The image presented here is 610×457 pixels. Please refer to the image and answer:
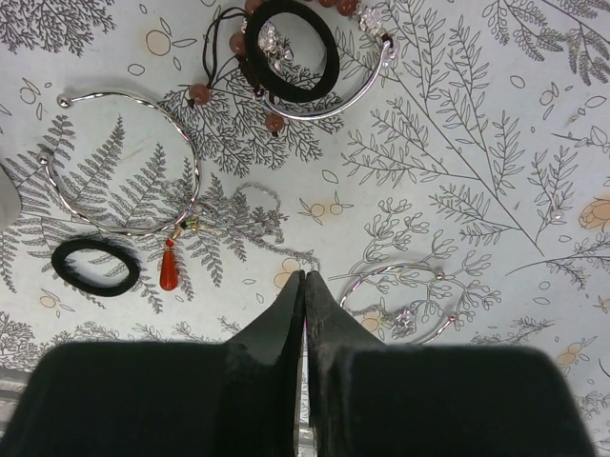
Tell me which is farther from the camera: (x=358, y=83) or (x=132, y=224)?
(x=132, y=224)

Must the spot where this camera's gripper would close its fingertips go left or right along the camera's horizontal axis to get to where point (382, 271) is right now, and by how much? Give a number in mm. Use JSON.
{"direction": "right", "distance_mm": 40}

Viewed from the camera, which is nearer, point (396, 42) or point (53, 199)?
point (396, 42)

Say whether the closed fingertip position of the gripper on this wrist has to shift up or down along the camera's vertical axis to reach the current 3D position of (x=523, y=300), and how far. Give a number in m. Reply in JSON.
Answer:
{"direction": "down", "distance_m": 0.021}

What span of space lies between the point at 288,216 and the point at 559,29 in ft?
0.452

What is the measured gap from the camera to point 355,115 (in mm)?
160

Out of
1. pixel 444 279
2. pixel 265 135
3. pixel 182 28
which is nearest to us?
pixel 182 28

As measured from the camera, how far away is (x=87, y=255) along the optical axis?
0.182m

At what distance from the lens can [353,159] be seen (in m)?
0.169

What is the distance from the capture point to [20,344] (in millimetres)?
205

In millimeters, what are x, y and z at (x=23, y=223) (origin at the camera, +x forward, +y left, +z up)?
(172, 133, 4)

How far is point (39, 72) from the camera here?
0.472 ft

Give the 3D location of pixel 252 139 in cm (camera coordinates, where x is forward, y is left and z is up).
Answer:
(16.2, 2.4, 4.1)

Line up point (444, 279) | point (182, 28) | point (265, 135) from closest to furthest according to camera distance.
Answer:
point (182, 28) < point (265, 135) < point (444, 279)

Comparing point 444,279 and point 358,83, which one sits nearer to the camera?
point 358,83

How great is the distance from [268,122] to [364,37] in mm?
50

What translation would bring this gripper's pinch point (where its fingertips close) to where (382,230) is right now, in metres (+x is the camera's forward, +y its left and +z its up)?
(0.038, -0.038, 0.020)

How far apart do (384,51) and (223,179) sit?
0.086m

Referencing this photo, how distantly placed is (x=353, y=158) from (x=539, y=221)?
0.348 ft

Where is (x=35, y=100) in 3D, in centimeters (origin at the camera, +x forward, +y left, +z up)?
(14.8, 11.0, 5.3)

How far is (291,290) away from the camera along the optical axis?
119 mm

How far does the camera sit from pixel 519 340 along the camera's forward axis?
0.759 feet

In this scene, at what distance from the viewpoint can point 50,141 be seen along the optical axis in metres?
0.156

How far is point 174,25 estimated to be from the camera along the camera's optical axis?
0.140 metres

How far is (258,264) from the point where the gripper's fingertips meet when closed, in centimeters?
4.9

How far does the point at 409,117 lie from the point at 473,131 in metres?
0.031
